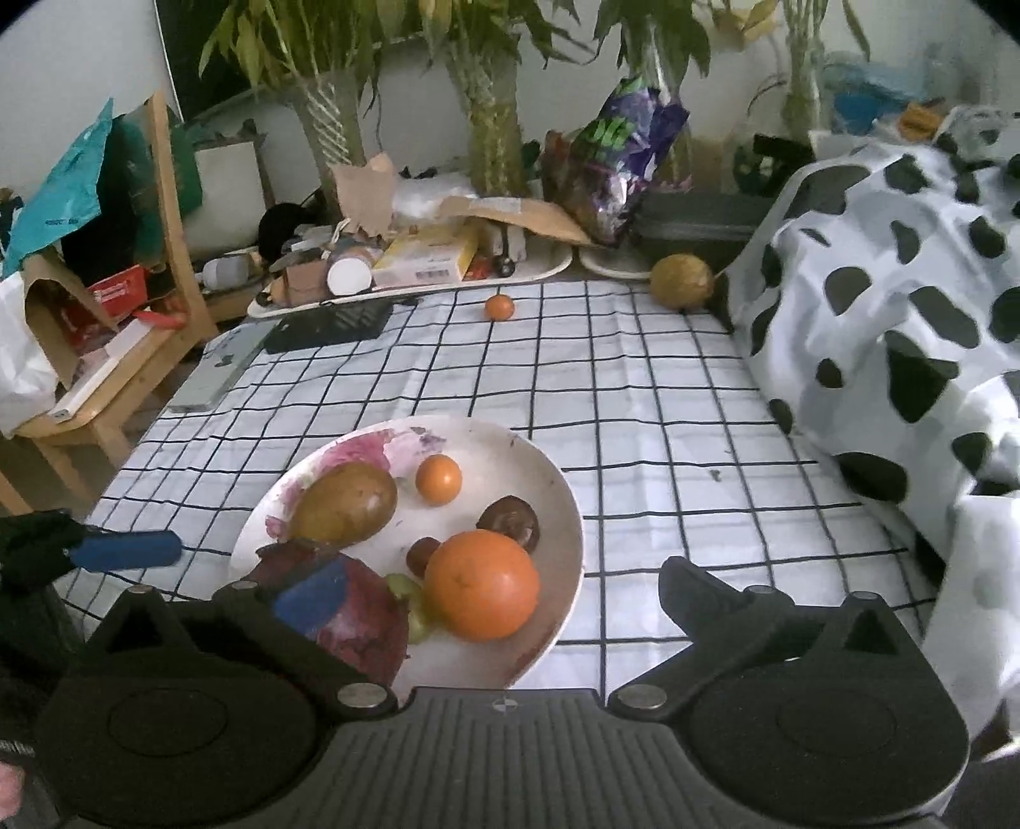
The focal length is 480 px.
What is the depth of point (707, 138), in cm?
65.3
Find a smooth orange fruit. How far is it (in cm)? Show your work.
Location: (479, 577)
Endpoints: (441, 545), (521, 625)
Span in the image = sqrt((521 - 441)^2 + (625 - 545)^2) = 113 px
Real span: about 5.0 cm
Depth = focal length * real span / span in the image = 480 * 5.0 / 113 = 21.2 cm
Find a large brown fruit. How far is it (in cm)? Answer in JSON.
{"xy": [352, 502], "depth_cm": 25.5}
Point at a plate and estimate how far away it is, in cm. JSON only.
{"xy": [501, 462], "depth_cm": 28.9}
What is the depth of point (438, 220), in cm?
56.6
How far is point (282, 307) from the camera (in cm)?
55.2
